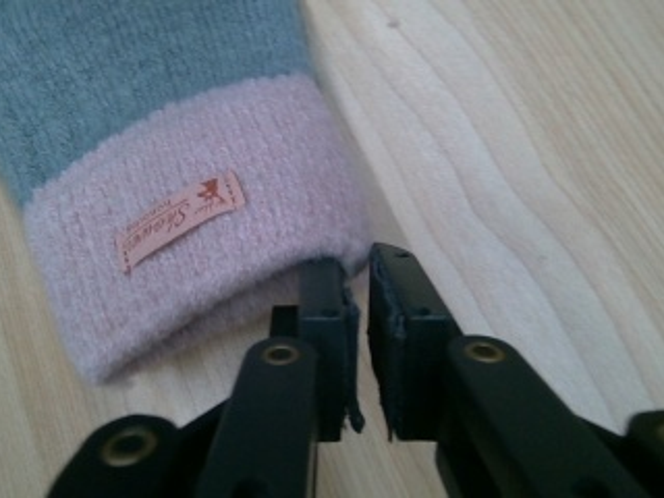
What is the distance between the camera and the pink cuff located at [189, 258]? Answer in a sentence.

The depth of the pink cuff located at [189, 258] is 0.116 metres.

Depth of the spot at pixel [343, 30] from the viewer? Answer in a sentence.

Looking through the camera, the spot at pixel [343, 30] is about 0.153 metres away.

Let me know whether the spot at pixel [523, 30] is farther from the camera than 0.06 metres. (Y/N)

Y

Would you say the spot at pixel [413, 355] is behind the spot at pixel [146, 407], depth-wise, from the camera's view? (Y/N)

N

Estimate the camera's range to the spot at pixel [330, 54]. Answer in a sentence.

From the lens, the spot at pixel [330, 54] is about 0.151 metres away.

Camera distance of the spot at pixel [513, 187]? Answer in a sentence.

The distance between the camera and the spot at pixel [513, 187] comes out to 0.142 metres.

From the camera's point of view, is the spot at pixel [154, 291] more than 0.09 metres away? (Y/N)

Y

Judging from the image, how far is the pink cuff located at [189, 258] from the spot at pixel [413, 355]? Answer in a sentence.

The estimated distance from the spot at pixel [413, 355] to the pink cuff located at [189, 258] is 0.067 metres.

